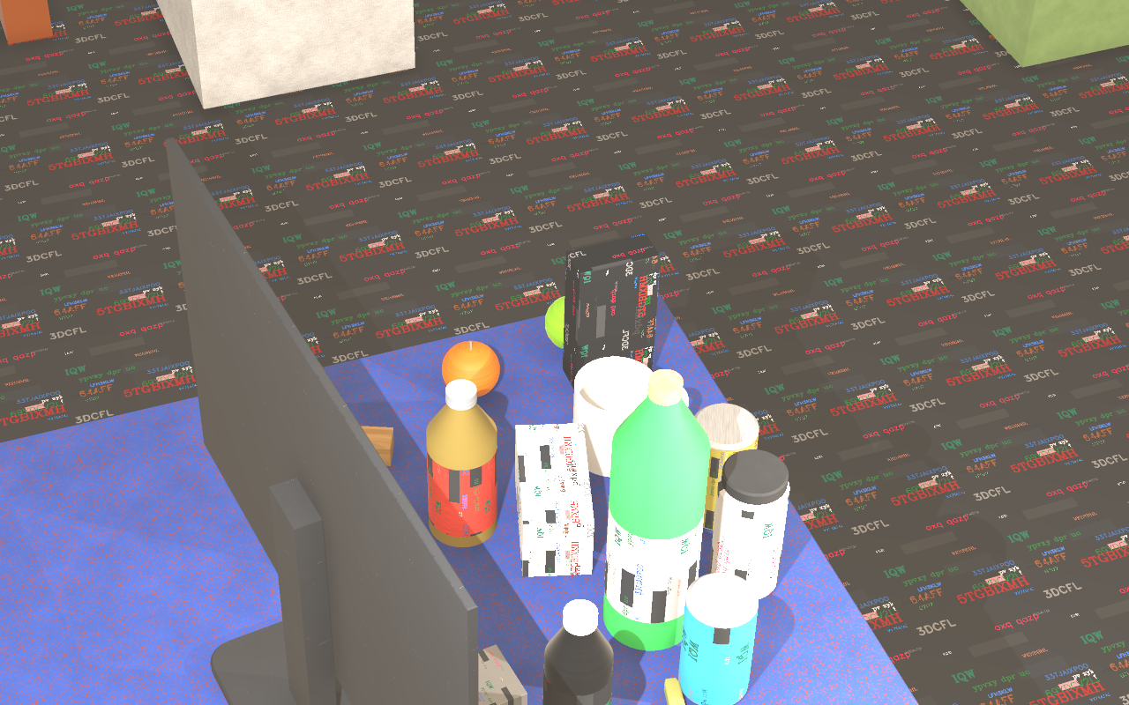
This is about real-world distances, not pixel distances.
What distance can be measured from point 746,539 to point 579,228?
201.7 cm

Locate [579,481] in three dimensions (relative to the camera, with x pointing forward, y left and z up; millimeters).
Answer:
(2090, -14, -127)

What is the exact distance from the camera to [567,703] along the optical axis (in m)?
1.859

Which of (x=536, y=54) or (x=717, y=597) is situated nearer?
(x=717, y=597)

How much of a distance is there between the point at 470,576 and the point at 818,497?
1475 mm

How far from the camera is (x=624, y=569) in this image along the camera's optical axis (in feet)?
6.462

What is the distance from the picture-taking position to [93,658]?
2.010 m

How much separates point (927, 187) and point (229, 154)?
134.8 cm

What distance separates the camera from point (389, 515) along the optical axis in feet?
5.189

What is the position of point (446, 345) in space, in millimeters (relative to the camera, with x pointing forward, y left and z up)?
(2348, 130, 8)

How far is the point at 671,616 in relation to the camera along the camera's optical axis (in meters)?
2.005

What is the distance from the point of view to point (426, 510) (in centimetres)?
216.1

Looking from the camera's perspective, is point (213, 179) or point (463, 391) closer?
point (463, 391)

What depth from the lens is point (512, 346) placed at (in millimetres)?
2348

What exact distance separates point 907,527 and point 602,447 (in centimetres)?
137.4

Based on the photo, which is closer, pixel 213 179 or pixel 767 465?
pixel 767 465

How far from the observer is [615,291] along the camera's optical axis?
221.6 cm
